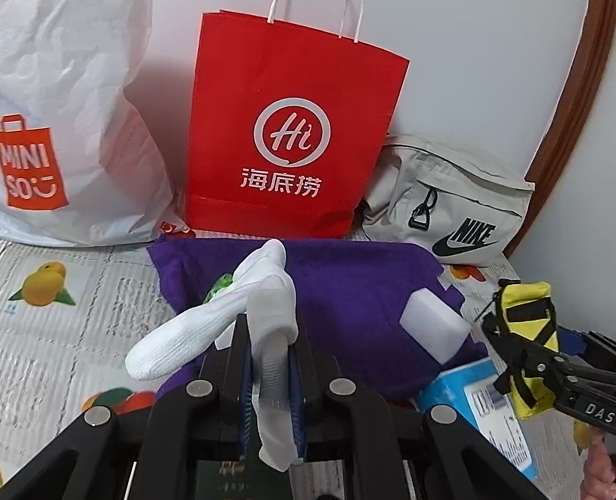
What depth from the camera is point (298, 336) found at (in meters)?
0.107

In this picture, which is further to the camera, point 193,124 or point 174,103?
point 174,103

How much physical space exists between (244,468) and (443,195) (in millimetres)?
419

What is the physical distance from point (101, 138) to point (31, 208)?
118 millimetres

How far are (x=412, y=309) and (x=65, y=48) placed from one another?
1.436 ft

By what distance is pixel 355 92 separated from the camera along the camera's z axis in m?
0.327

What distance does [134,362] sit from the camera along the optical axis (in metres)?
0.115

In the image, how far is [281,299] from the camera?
11.7cm

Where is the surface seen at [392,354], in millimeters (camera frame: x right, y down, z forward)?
(98, 119, 356)

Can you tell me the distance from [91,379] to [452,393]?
1.095 feet

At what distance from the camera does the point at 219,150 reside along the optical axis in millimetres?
349

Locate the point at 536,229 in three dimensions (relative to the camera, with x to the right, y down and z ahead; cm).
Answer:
(55.8, -4.4, 66.0)

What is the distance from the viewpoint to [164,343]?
12.3 cm

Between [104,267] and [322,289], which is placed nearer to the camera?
[104,267]

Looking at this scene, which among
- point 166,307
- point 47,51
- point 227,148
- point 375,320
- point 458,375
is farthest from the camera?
point 375,320

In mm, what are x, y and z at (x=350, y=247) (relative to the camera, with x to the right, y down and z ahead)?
(56, -3, 431)

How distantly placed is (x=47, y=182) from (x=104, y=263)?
12.4 centimetres

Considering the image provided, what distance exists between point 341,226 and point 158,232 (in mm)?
242

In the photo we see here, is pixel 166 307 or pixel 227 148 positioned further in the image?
pixel 227 148

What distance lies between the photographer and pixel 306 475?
0.781ft

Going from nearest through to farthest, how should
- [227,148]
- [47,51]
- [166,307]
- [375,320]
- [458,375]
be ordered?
[47,51] → [458,375] → [166,307] → [227,148] → [375,320]

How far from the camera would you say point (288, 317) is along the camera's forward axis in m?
0.111

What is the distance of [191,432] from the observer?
0.062 m
